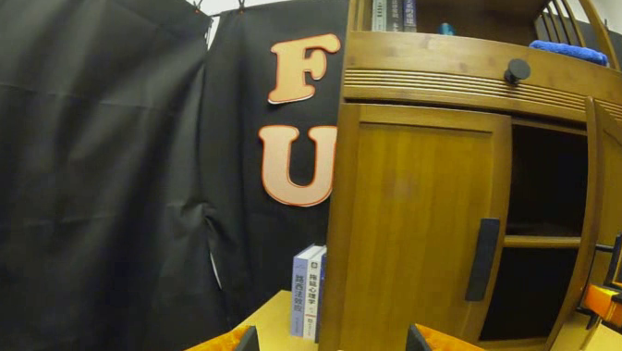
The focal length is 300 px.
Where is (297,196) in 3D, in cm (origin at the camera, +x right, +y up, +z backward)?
(-5.2, -8.9, -108.5)

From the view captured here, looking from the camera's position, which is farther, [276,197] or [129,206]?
[276,197]

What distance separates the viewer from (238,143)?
3.886 feet

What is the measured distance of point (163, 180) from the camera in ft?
3.177

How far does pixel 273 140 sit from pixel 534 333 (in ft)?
3.485

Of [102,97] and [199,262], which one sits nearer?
[102,97]

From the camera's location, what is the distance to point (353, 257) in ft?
1.486

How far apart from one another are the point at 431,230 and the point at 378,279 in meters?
0.124

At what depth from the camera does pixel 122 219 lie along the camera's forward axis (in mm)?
781

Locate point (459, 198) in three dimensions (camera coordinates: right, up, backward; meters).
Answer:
(0.228, -0.039, -0.412)

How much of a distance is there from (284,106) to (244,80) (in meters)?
0.253

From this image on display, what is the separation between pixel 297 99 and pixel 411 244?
822 mm

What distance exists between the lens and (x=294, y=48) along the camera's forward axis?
110.3cm

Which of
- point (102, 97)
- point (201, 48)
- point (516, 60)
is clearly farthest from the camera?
point (201, 48)

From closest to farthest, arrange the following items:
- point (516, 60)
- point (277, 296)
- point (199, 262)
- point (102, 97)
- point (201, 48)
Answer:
1. point (516, 60)
2. point (102, 97)
3. point (277, 296)
4. point (199, 262)
5. point (201, 48)

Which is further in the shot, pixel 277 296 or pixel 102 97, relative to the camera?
pixel 277 296

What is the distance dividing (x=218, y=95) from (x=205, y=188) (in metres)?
0.440

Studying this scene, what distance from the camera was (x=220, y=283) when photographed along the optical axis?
1.125 m

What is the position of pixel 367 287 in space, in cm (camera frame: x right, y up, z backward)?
(9.0, -20.8, -44.7)

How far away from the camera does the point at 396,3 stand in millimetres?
636

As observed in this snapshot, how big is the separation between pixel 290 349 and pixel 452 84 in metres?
0.744

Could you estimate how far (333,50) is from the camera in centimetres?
104.8

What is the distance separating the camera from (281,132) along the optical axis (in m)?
1.106
